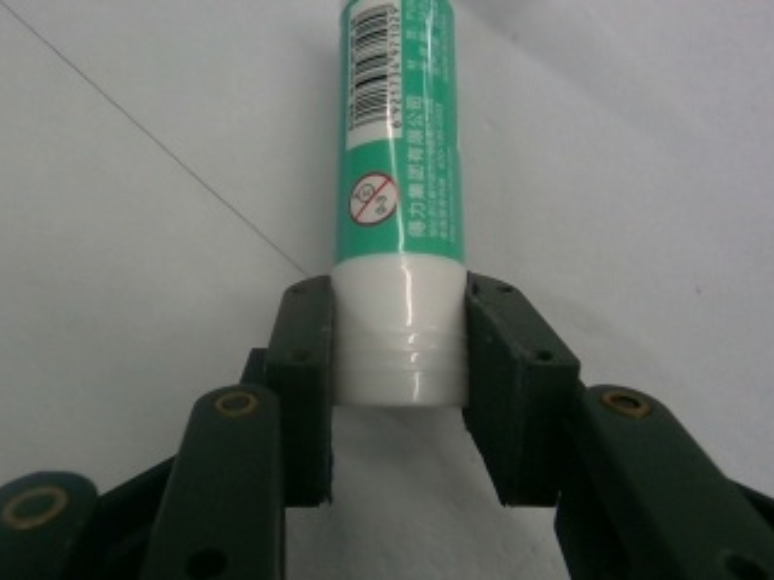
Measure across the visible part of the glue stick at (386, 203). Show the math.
Real span ≈ 2.2 cm
Endpoints: (337, 203), (460, 203)
Span in the image = 460 − 337 = 123 px
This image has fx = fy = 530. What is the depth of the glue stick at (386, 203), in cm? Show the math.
Distance from the camera = focal length × real span / span in the image = 530 × 2.2 / 123 = 9.5 cm
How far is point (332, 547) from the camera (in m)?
0.11
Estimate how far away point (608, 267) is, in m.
0.13
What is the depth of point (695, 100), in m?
0.14
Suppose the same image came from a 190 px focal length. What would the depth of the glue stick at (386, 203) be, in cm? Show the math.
Distance from the camera = focal length × real span / span in the image = 190 × 2.2 / 123 = 3.4 cm
